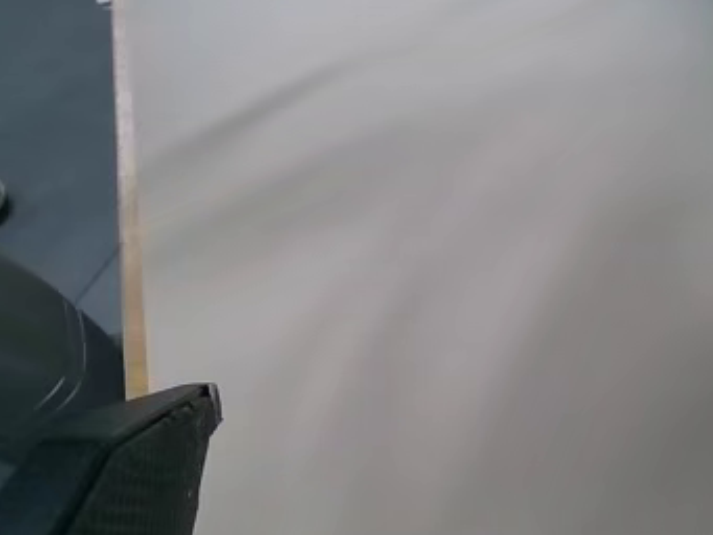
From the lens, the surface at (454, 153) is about 26 cm away.
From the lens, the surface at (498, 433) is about 20 cm away.
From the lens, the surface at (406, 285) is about 23 cm away.
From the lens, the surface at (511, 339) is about 22 cm away.
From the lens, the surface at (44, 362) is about 44 cm away.
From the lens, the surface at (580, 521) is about 18 cm away.
